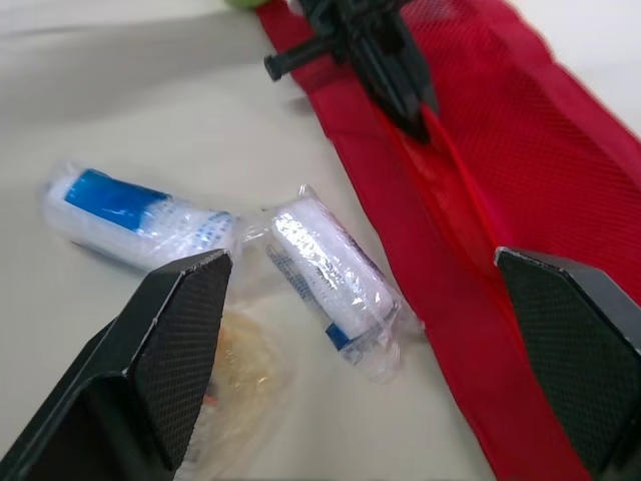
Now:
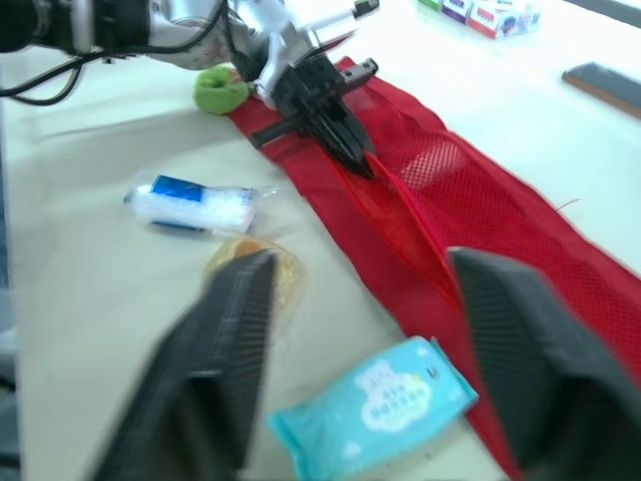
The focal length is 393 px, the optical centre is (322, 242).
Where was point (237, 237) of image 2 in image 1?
hidden
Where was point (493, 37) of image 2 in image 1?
out of view
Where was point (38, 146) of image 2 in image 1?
out of view
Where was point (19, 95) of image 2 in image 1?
out of view
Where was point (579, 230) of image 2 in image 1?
out of view
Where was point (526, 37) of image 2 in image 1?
out of view
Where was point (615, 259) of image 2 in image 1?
out of view
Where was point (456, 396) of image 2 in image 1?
out of view
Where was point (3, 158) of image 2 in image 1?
out of view
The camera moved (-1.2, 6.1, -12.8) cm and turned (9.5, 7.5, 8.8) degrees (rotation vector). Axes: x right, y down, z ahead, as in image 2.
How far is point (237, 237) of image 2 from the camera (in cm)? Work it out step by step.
Same point in image 1: hidden, so can't triangulate
Depth by eye: about 28.7 cm
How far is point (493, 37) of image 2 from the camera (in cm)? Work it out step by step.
Same point in image 1: out of view, so can't triangulate
Depth by eye: about 55.1 cm
